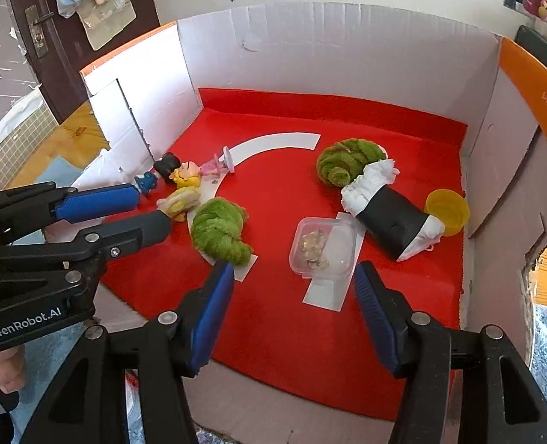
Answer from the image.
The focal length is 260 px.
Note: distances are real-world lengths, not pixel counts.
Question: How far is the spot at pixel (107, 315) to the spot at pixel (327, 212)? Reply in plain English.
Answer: 0.158 m or so.

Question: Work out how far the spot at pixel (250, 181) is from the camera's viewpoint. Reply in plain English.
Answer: It's 0.193 m away.

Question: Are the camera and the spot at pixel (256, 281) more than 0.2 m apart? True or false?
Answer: False

